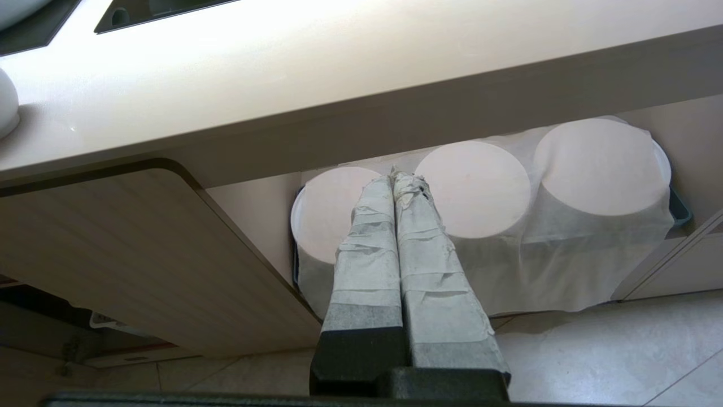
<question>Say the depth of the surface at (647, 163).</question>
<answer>74.1 centimeters or so.</answer>
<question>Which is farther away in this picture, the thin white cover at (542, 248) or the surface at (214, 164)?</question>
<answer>The more distant is the thin white cover at (542, 248).</answer>
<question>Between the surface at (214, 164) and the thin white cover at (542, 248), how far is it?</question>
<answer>Close to 62.1 centimeters.</answer>
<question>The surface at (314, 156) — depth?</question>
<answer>Roughly 43.2 centimeters.</answer>
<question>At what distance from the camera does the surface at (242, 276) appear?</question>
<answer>Maybe 65.9 centimeters.</answer>
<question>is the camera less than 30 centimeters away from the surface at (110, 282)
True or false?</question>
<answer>false</answer>
